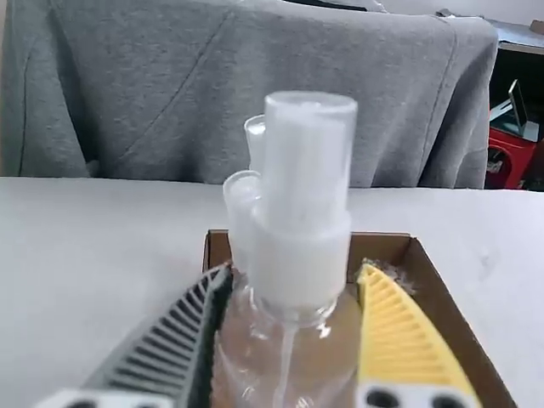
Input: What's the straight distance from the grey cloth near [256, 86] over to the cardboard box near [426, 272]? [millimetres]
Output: 248 mm
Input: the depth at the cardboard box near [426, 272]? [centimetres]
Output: 29.4 cm
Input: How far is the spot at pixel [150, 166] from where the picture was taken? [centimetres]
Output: 45.0 cm
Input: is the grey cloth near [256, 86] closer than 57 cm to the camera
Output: yes
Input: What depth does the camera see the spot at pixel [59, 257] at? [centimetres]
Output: 32.7 cm
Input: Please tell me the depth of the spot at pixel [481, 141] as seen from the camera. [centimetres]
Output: 48.7 cm
